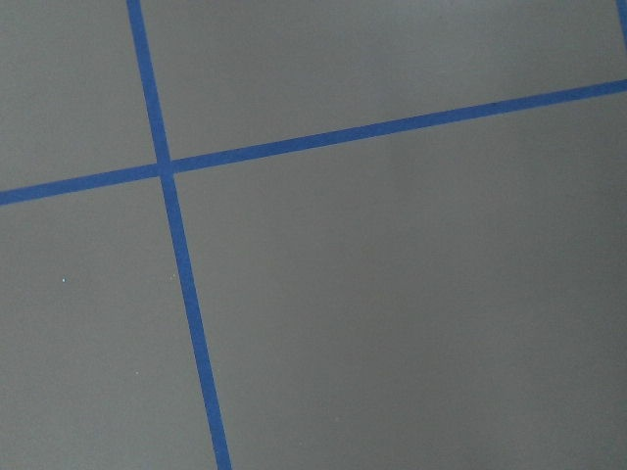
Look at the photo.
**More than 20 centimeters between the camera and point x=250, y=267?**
yes

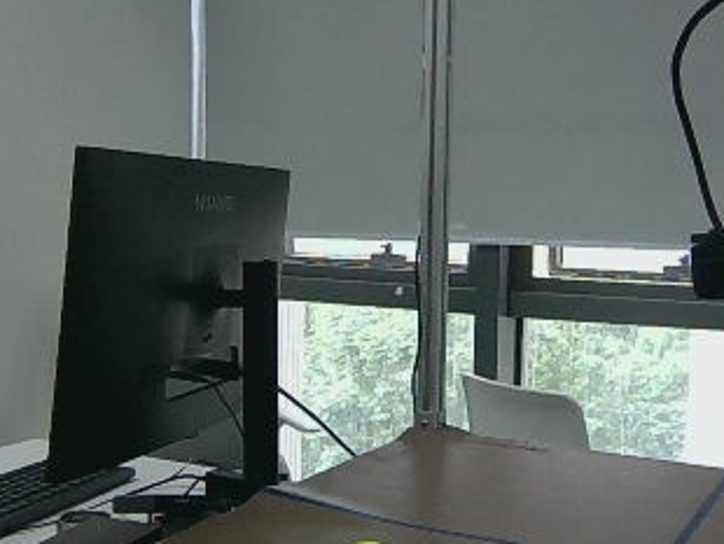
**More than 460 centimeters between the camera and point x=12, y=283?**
no

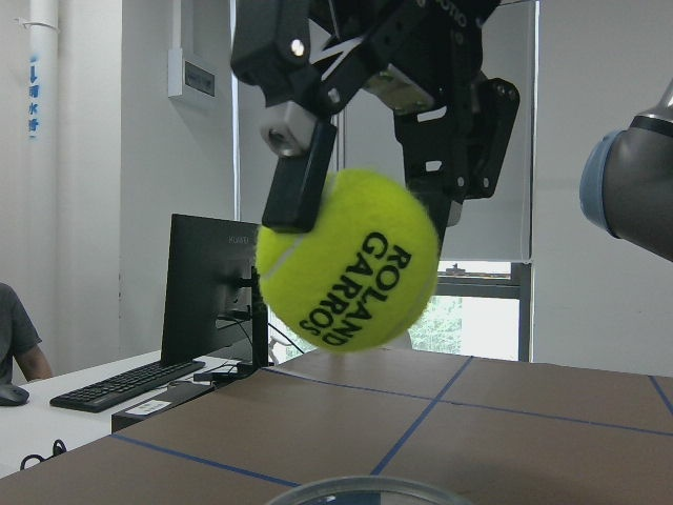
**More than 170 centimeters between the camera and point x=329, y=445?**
no

